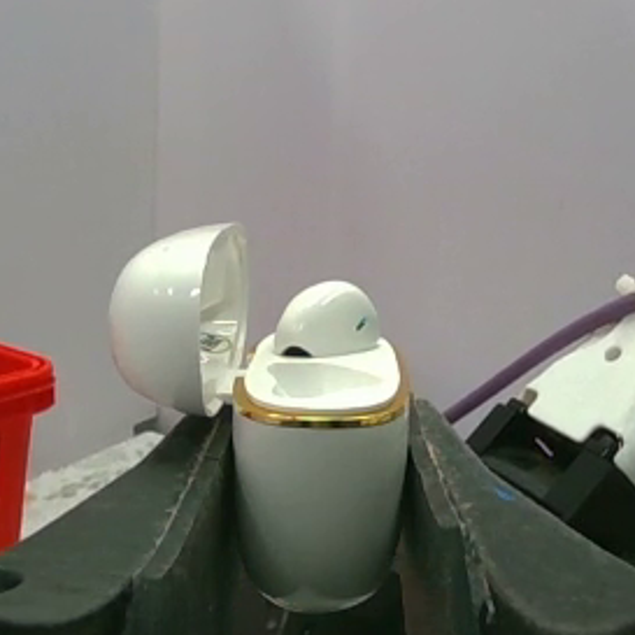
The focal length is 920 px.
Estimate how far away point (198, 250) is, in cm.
11.2
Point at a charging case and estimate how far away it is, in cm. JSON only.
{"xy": [319, 424], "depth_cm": 10.8}
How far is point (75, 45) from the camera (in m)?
0.93
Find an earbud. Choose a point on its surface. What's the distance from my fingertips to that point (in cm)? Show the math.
Where the fingertips would meet: at (322, 414), depth: about 14.9 cm
Earbud: at (331, 319), depth: about 13.2 cm
Ahead = object depth - fingertip depth = 13.2 - 14.9 = -1.7 cm
Right of the fingertips: about 0.1 cm
Down from the fingertips: about -1.6 cm
Distance = sqrt(ahead^2 + right^2 + down^2) = sqrt((-1.7)^2 + 0.1^2 + (-1.6)^2) = 2.3 cm
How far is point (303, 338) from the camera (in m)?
0.13
